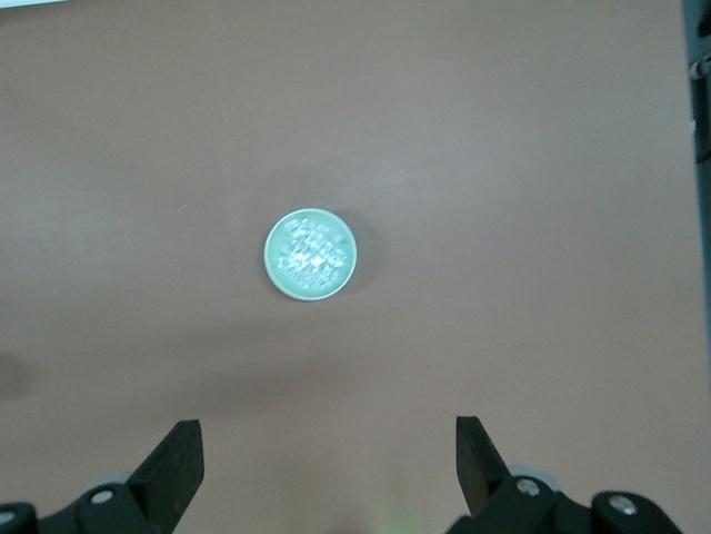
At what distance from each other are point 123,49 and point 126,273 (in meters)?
0.342

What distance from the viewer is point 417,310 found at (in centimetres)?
70.1

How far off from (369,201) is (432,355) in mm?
271

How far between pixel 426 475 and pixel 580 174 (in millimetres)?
561

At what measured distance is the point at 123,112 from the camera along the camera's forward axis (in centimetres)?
65.7

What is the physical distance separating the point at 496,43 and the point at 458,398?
57.4 cm

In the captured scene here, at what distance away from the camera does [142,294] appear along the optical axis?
2.235 feet

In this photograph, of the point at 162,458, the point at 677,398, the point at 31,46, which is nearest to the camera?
the point at 162,458

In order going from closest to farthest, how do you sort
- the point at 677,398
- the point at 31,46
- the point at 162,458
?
1. the point at 162,458
2. the point at 31,46
3. the point at 677,398

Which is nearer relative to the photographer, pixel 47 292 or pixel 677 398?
pixel 47 292

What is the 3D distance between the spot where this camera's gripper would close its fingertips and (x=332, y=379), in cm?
55.6

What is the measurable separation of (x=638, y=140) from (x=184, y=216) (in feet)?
2.420

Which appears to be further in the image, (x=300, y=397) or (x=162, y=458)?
(x=300, y=397)

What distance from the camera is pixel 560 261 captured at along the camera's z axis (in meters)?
0.703

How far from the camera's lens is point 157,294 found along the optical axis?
0.682m

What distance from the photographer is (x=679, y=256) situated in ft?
2.330

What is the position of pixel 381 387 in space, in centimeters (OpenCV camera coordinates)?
(3.9, 19.6, 70.9)

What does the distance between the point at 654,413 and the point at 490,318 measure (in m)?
0.338

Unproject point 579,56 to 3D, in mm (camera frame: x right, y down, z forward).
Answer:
(352, -338, 677)

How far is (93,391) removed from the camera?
69.1 centimetres

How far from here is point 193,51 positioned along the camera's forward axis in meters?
0.653

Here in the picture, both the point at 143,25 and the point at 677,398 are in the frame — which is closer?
the point at 143,25

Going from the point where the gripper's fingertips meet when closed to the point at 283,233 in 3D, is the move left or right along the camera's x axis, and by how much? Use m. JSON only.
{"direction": "left", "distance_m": 0.102}

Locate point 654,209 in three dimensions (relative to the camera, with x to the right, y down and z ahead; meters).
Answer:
(0.489, -0.097, 0.702)

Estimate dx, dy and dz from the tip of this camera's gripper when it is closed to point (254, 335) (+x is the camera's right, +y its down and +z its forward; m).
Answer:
(-0.155, 0.048, 0.530)

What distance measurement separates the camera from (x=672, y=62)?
0.683 meters

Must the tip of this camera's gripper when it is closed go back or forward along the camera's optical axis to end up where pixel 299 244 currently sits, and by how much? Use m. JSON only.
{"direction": "forward", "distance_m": 0.495}
